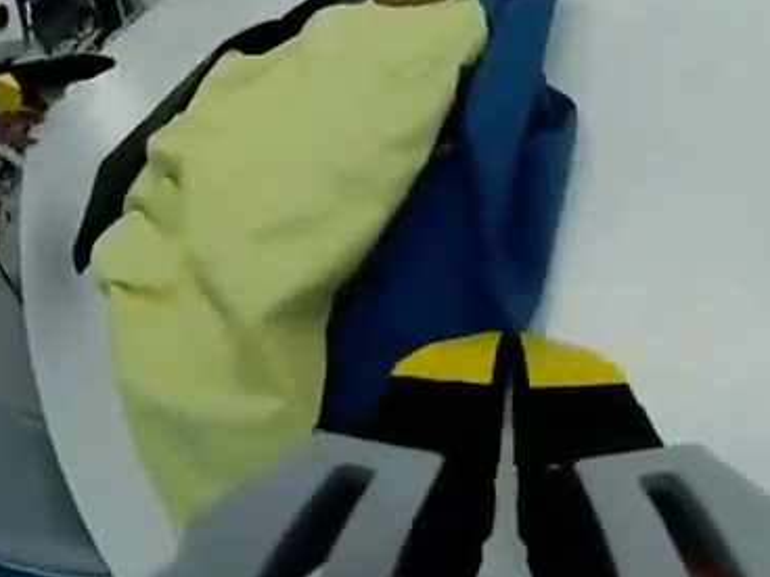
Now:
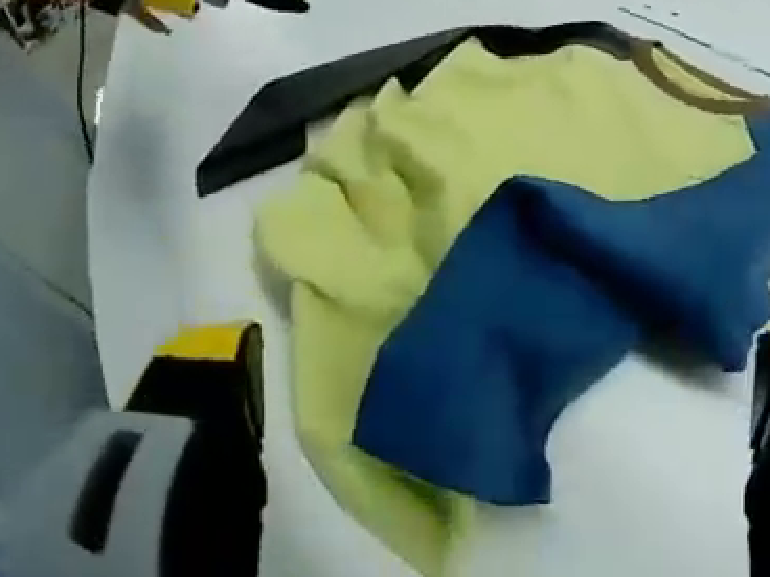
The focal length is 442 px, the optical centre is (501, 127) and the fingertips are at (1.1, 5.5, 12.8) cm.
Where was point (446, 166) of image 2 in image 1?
[200, 154]
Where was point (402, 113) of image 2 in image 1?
[169, 132]
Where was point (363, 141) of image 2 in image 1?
[151, 167]
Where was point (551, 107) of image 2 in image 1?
[295, 72]
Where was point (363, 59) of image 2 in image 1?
[158, 110]
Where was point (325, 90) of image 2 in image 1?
[136, 146]
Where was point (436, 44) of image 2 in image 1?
[200, 70]
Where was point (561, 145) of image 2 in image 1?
[300, 96]
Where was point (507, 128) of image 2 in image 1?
[256, 106]
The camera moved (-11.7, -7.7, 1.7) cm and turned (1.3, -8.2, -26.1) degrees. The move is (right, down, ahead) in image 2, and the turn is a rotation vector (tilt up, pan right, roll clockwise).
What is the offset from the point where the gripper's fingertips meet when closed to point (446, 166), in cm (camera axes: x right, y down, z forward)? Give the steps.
Same point in image 1: (200, 154)
Lens distortion: too large to triangulate
Estimated depth ≈ 22.6 cm
Right of the camera = (x - centre x) × depth / focal length = (446 - 501) × 22.6 / 442 = -2.8 cm
Down from the camera = (y - centre y) × depth / focal length = (166 - 127) × 22.6 / 442 = 2.0 cm
Offset = (right, down, depth) - fingertips = (-2.8, 2.0, 22.6) - (1.1, 5.5, 12.8) = (-3.9, -3.5, 9.8) cm
Between the fingers? no
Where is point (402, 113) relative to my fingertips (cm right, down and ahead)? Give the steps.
Same point in image 1: (169, 132)
Lens distortion: too large to triangulate
Estimated depth ≈ 25.8 cm
Right of the camera = (x - centre x) × depth / focal length = (402 - 501) × 25.8 / 442 = -5.8 cm
Down from the camera = (y - centre y) × depth / focal length = (113 - 127) × 25.8 / 442 = -0.8 cm
Offset = (right, down, depth) - fingertips = (-5.8, -0.8, 25.8) - (1.1, 5.5, 12.8) = (-6.9, -6.3, 13.0) cm
Between the fingers? no
